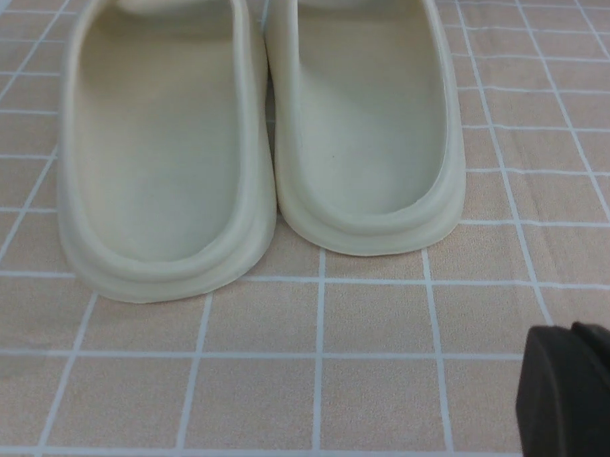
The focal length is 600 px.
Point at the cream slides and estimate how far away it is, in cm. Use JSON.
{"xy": [364, 122], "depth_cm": 33.5}
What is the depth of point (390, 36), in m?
0.364
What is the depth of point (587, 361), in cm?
10.1
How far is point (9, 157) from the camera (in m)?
0.352
